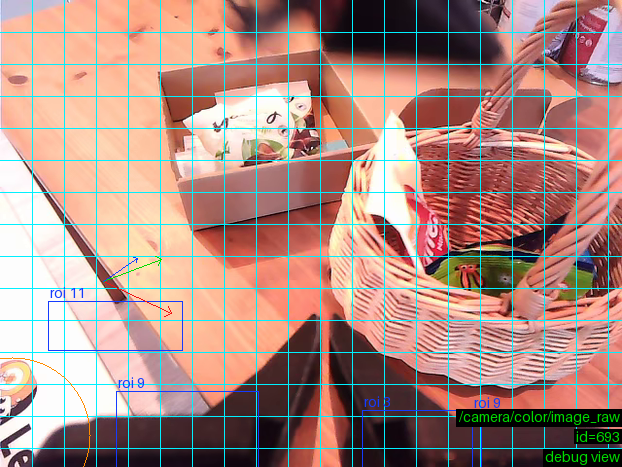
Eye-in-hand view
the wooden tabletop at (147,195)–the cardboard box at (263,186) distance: 14.6 centimetres
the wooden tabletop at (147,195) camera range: 47.7 centimetres
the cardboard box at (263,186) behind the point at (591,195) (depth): 22.8 centimetres
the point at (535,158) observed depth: 35.5 centimetres
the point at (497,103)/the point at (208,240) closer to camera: the point at (497,103)
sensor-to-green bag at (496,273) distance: 28.8 centimetres
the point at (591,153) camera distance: 52.2 centimetres
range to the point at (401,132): 31.3 centimetres
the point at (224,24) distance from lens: 73.9 centimetres
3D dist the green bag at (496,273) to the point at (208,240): 26.9 centimetres
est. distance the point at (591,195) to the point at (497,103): 15.2 centimetres
